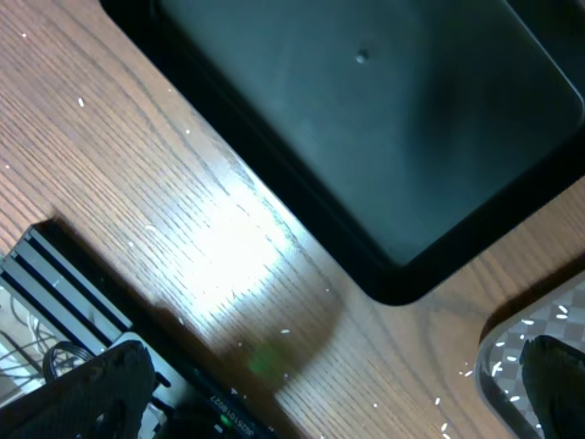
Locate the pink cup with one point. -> I can't spot any pink cup.
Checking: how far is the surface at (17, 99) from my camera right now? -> Depth: 30.6 centimetres.
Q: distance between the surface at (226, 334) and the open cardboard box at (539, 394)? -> No open cardboard box in view, so I can't say.
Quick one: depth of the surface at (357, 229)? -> 27.3 centimetres from the camera.
